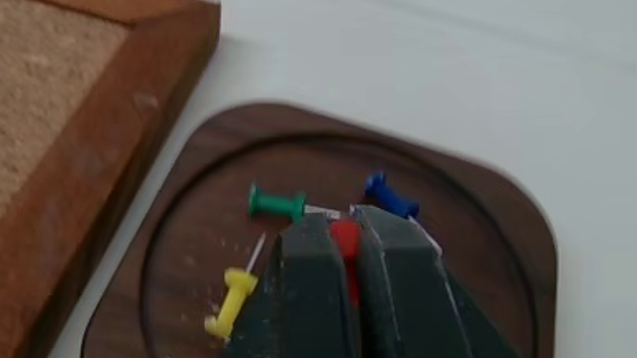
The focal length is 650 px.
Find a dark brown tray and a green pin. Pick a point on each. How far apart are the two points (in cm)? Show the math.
Dark brown tray: at (489, 210), depth ≈ 15.0 cm
Green pin: at (274, 203), depth ≈ 14.2 cm
Gap across the image ≈ 4.9 cm
Depth gap = 15.0 - 14.2 = 0.8 cm
Distance = sqrt(gap across the image^2 + depth gap^2) = sqrt(4.9^2 + 0.8^2) = 5.0 cm
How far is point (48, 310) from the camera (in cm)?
12.2
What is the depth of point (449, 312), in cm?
7.0
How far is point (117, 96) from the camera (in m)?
0.15
